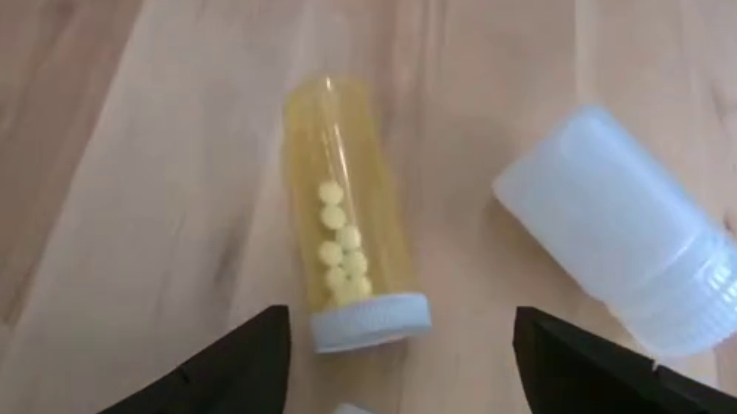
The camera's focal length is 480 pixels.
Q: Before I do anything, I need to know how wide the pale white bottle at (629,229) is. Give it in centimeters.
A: 3.2 cm
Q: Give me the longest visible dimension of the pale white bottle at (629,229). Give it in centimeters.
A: 5.9 cm
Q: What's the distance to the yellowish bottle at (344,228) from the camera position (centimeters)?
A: 11.0 cm
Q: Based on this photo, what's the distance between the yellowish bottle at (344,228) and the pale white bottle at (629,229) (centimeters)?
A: 6.4 cm
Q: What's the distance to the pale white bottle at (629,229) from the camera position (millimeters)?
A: 105 mm
